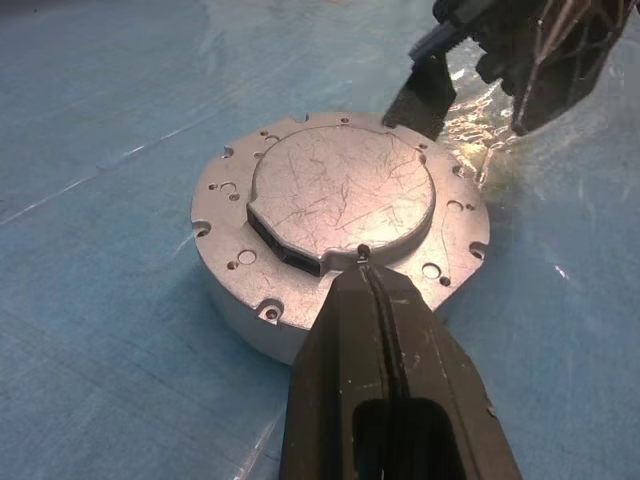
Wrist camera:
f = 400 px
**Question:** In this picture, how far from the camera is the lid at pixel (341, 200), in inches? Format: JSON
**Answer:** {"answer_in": 4.7}

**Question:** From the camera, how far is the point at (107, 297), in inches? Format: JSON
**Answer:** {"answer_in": 5.6}

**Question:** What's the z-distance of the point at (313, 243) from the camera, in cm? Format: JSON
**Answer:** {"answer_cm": 10.7}

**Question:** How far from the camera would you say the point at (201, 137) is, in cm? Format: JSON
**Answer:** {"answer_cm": 22.5}

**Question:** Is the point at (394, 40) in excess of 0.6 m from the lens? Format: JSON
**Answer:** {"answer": false}

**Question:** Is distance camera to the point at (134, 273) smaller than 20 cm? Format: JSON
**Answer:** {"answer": true}

